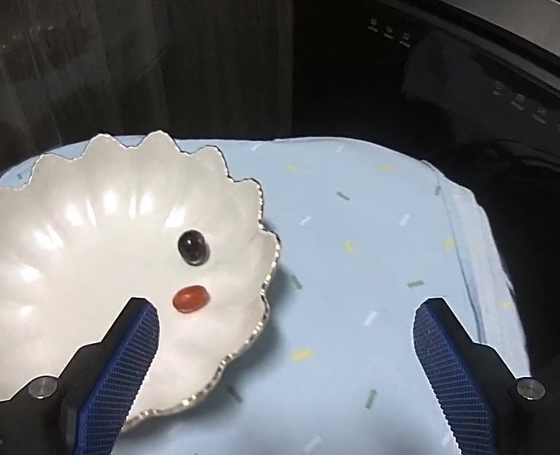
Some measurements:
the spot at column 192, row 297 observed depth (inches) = 12.8
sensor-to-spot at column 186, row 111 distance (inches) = 26.2
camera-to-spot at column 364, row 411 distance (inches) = 10.9
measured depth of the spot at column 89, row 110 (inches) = 21.9
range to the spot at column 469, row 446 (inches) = 3.0
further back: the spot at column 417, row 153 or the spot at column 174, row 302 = spot at column 417, row 153
